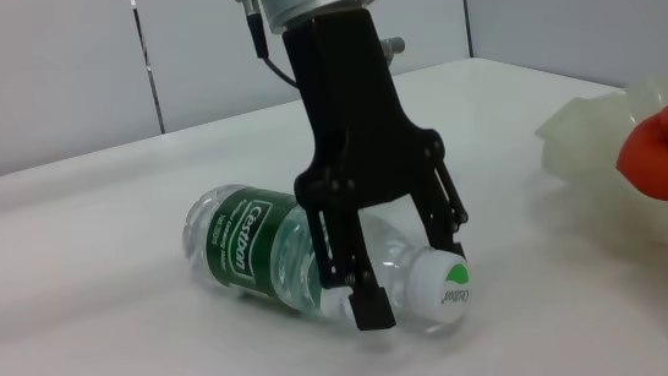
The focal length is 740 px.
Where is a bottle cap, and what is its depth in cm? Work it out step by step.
Position in the image: (438, 281)
Edge pixels: (430, 319), (447, 252)
Size in the image = √((447 - 430)² + (319 - 252)²) = 69 px
Real size ≈ 3.2 cm
Depth = focal length × real size / size in the image = 740 × 3.2 / 69 = 34.3 cm
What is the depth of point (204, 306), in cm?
43.9
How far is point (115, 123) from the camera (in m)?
0.850
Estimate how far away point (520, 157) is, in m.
0.597
